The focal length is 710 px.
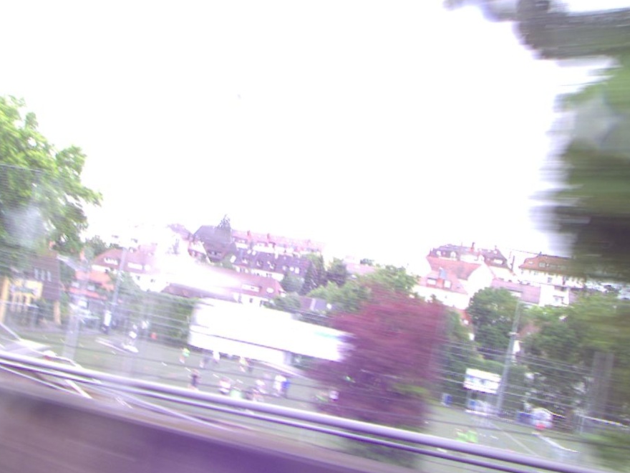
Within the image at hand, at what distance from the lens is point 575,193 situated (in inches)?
119

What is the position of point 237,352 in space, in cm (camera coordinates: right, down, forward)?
(-272, 387, 2413)

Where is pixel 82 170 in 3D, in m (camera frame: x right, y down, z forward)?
(-20.95, -5.60, 63.39)

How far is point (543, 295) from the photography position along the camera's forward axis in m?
3.68

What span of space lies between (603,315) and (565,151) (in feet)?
3.92

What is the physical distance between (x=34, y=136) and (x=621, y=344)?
193 feet

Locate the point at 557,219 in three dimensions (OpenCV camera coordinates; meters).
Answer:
(1.08, -0.06, 3.26)

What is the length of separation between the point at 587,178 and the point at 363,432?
61.7 feet

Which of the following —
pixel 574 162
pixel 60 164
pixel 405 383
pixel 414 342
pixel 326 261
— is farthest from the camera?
pixel 60 164

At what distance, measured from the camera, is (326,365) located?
21.5 meters

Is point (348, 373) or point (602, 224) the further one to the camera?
point (348, 373)

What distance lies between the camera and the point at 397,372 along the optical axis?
20197 mm

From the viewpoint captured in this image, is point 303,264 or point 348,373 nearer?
point 348,373

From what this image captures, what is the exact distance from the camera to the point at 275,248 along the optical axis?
963 inches

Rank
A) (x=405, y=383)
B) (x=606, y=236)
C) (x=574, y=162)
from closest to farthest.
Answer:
1. (x=574, y=162)
2. (x=606, y=236)
3. (x=405, y=383)

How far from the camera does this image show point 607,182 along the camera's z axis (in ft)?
9.83

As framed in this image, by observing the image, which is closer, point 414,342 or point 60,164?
point 414,342

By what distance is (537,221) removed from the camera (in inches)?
131

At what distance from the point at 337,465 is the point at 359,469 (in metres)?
1.03

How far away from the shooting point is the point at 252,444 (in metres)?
23.3

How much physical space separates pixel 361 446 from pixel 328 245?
6.92 meters

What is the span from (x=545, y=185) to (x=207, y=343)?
2215 centimetres

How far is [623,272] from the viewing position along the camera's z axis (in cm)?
341
